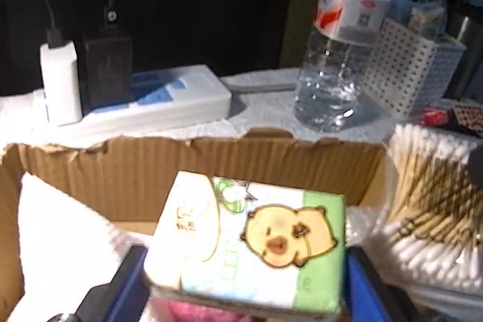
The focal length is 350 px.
<question>In screen terms, is the pink plush at (189,315) up or down from the small tissue packet at (238,245)?</question>
<answer>Down</answer>
<question>Versus the pink plush at (189,315), is the small tissue packet at (238,245) closer or farther in camera depth?</question>
<answer>Closer</answer>
